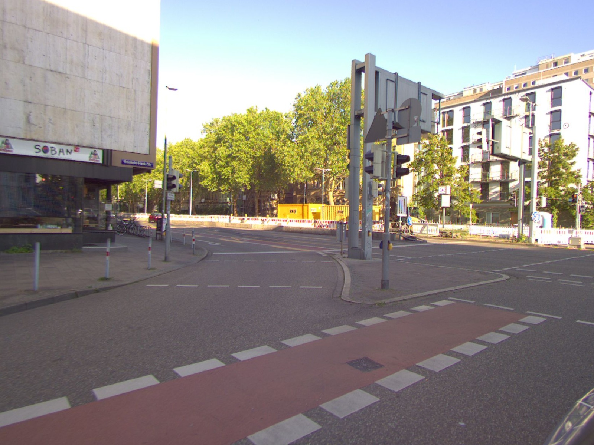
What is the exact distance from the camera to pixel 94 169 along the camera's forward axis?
13.1 meters

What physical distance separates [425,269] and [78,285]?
350 inches

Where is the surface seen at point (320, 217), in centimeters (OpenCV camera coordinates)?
(255, -46, 3911)

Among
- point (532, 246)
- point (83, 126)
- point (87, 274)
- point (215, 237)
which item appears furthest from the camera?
point (215, 237)

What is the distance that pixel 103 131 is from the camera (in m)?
13.2

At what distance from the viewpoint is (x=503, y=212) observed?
164 feet

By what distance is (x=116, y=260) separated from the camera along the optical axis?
1140cm

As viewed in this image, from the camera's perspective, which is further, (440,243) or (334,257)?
(440,243)

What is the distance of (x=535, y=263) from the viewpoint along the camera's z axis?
12.6m

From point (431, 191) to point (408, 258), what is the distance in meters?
35.4

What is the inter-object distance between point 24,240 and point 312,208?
1230 inches

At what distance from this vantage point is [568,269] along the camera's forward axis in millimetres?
11323

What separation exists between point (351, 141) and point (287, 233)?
17.0 metres

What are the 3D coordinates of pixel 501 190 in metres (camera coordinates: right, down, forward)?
(27.71, -4.21, 50.38)

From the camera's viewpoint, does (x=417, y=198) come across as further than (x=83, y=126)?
Yes

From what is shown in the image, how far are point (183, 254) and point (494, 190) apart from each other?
48.9m

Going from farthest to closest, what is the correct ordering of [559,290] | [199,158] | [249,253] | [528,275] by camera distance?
[199,158] → [249,253] → [528,275] → [559,290]

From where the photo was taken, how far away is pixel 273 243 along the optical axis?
20.2 m

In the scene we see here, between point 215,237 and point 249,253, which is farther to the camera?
point 215,237

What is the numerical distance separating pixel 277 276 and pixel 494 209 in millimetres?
49886

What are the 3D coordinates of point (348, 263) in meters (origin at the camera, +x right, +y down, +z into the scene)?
(1.69, 1.29, 12.17)

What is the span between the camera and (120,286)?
26.8 ft

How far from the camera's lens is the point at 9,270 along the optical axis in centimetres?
884
